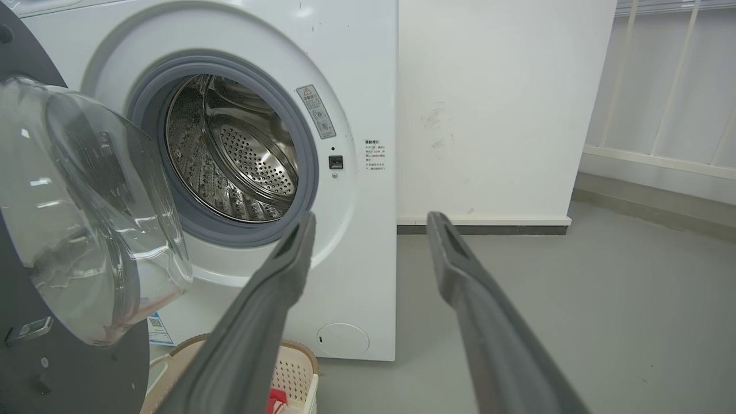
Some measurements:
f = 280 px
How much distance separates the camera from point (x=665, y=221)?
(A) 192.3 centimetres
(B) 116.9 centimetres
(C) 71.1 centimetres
B

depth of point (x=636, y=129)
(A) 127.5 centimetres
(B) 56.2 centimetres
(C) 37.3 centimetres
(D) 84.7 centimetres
A

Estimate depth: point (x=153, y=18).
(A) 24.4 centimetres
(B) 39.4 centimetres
B

